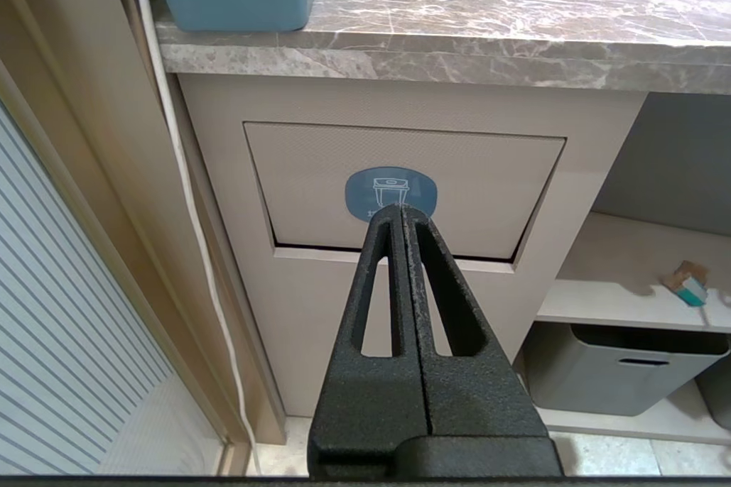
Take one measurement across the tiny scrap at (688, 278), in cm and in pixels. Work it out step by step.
True size ≈ 5.6 cm
Opposite edges: (676, 269), (707, 293)
Size in the image = √((707 - 676)² + (293 - 269)²) = 39 px
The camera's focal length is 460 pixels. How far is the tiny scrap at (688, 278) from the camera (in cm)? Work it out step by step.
Distance = focal length × true size / size in the image = 460 × 5.6 / 39 = 66.1 cm
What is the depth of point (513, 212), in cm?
50.4
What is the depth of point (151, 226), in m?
0.479
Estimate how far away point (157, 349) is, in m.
0.586
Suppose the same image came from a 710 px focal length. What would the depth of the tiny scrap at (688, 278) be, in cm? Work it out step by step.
Distance = focal length × true size / size in the image = 710 × 5.6 / 39 = 101.9 cm
